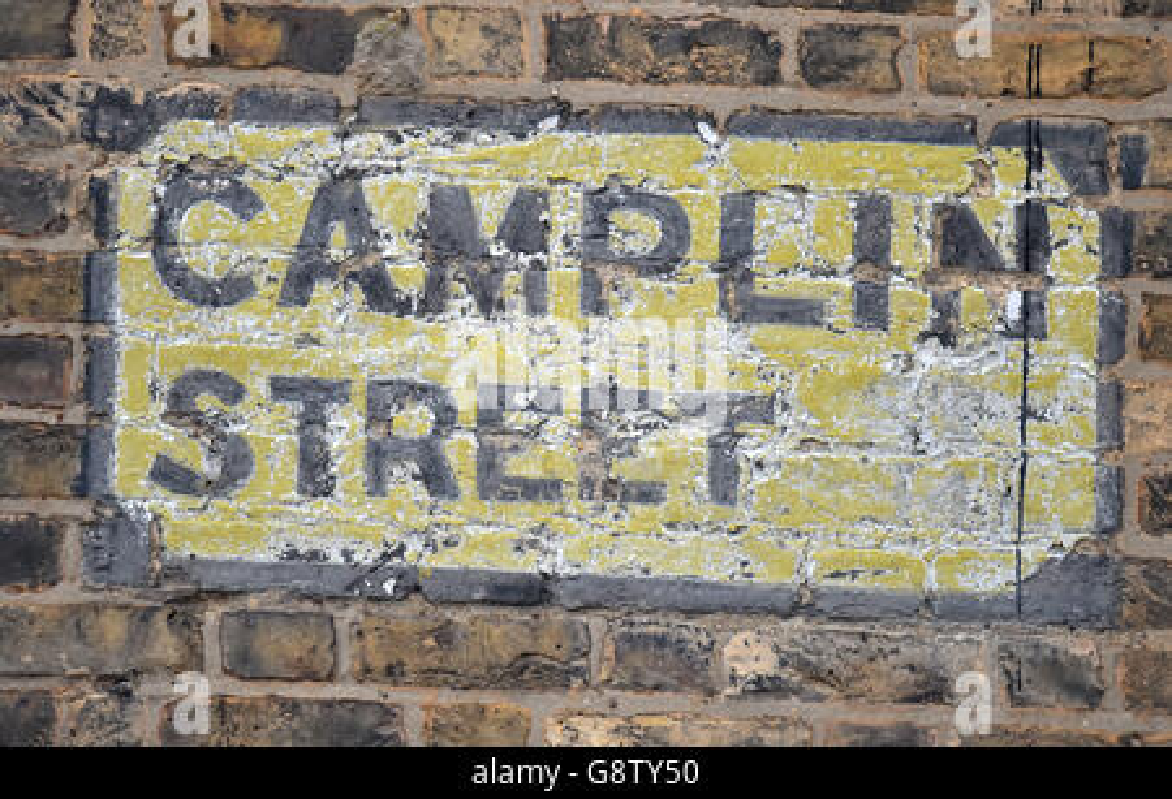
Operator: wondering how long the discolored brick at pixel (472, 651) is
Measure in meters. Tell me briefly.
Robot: 0.21 meters end to end.
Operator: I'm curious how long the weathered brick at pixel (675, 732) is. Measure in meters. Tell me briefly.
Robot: It's 0.24 meters long.
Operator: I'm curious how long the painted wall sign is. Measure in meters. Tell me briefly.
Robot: It's 0.89 meters long.
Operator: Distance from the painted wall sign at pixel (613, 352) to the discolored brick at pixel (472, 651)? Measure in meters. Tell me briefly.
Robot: Approximately 0.30 meters.
